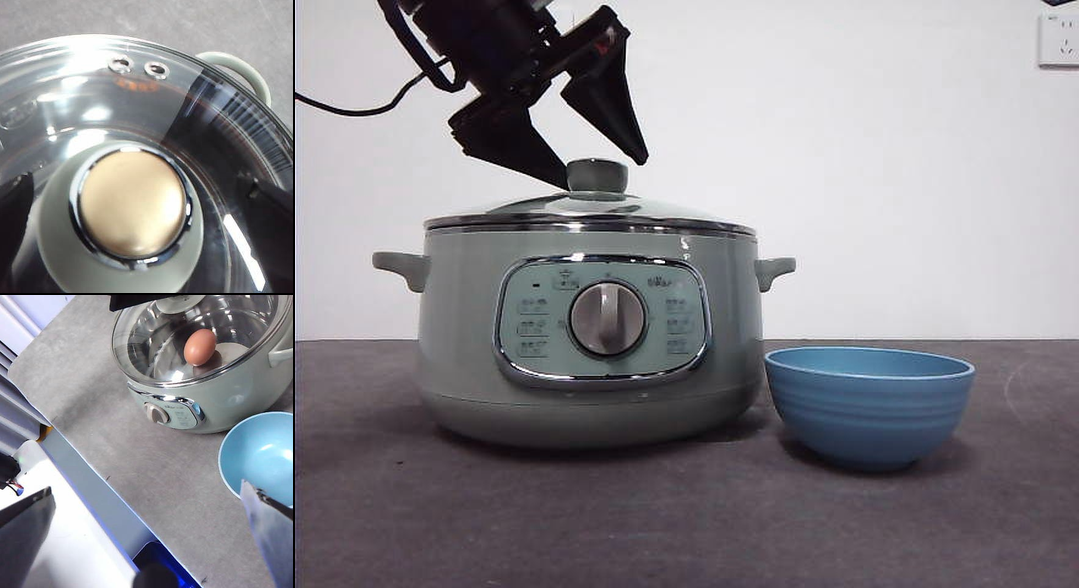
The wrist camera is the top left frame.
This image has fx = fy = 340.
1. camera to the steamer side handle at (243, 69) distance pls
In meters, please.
0.262 m.
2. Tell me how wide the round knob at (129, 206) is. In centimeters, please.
4.0 cm.
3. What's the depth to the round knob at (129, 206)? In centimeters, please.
12.9 cm.
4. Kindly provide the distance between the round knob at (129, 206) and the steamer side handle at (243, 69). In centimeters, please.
17.2 cm.
